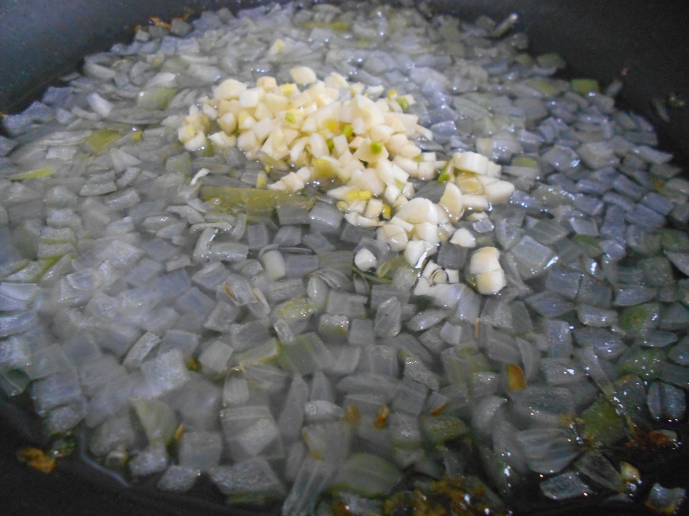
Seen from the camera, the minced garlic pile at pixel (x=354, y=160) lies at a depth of 7 inches.
